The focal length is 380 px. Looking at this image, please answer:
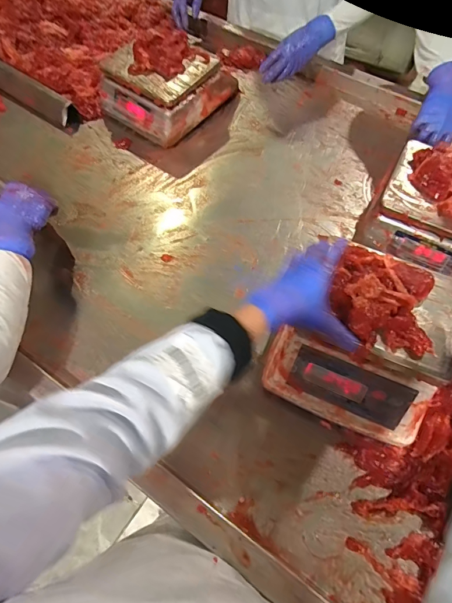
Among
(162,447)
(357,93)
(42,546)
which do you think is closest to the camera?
(42,546)

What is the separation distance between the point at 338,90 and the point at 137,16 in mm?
589

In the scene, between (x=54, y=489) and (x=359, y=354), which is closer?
(x=54, y=489)

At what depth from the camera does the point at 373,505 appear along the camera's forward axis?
53.4 cm

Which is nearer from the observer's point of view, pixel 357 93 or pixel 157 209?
pixel 157 209

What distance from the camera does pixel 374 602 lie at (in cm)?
47.9

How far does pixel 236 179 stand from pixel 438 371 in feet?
1.89

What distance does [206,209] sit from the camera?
816 mm

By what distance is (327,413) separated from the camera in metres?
0.56

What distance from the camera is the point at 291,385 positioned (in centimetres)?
56.3

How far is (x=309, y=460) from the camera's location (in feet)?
1.86

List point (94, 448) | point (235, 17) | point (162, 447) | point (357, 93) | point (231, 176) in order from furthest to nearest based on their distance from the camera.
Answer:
point (235, 17) → point (357, 93) → point (231, 176) → point (162, 447) → point (94, 448)

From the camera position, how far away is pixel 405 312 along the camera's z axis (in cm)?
50.1

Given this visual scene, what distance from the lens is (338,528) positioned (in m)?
0.52

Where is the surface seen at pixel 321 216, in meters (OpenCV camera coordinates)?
(0.202, -0.181, 0.806)

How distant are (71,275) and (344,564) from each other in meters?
0.62

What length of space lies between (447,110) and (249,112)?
17.08 inches

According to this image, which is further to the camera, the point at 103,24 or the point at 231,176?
the point at 103,24

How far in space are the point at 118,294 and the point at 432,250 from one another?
1.892ft

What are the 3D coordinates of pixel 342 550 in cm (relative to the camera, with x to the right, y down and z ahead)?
(15.6, 33.2, 50.8)

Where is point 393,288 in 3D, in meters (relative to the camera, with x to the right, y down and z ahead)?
(0.227, -0.018, 0.516)

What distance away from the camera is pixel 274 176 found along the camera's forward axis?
2.777 ft

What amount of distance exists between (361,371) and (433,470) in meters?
0.17
